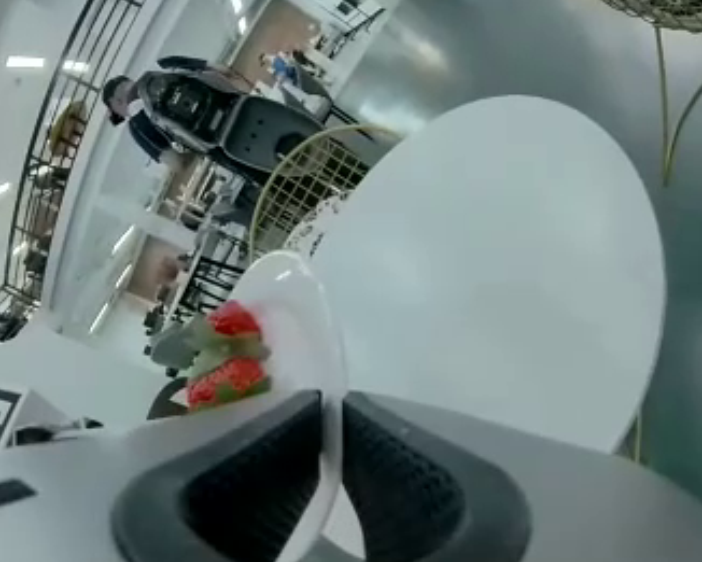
Which is farther away in this picture, the point at [89, 237] or the point at [171, 41]?
The point at [89, 237].
Is the point at [360, 257] further away from the camera than the point at [78, 304]? Write 1 for yes and 0 for no.
0
Camera distance of the point at [573, 171]? Roughly is fine.
Roughly 0.2 m.
The point at [573, 171] is how far from the point at [78, 304]? Roughly is fine.
Roughly 6.5 m.
Tell me if the point at [601, 225] is beyond 0.1 m from the camera. Write 1 for yes and 0 for no.
1
Judging from the image, how far is the point at [89, 237] from the point at [360, 257]? Roughly is fine.
Roughly 5.6 m.
What's the z-distance of the point at [52, 248] from the camera? Roughly is fine.
Roughly 3.9 m.
